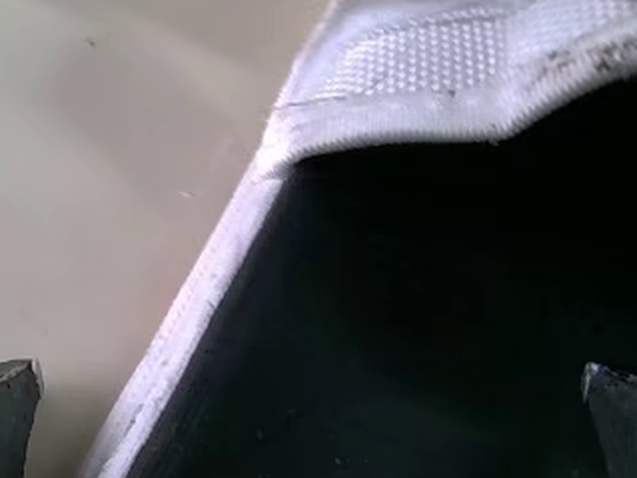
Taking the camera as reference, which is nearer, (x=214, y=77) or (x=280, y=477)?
(x=280, y=477)

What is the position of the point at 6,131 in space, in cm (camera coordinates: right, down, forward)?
(-4.5, -1.6, 11.3)

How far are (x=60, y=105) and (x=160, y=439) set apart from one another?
56 millimetres

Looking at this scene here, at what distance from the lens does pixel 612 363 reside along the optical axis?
114 mm

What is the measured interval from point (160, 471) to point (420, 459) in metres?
0.036

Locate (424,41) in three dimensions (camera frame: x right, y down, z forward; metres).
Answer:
(0.014, -0.026, 0.110)

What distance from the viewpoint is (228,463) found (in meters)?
0.094

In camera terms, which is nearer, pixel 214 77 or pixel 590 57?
pixel 590 57

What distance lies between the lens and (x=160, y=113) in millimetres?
126

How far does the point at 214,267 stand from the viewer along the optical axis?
0.106m

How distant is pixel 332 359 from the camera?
108 millimetres

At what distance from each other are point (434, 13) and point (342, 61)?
0.57 inches

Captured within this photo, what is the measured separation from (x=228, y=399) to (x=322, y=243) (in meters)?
0.029

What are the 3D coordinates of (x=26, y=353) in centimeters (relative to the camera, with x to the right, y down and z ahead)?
(-3.7, 1.4, 9.6)

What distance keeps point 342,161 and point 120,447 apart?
5.8 centimetres

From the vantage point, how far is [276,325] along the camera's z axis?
10.6 cm

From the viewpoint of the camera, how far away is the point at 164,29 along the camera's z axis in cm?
13.5

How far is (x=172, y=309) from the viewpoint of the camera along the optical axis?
0.332ft

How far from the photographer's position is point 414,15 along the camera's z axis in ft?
0.372
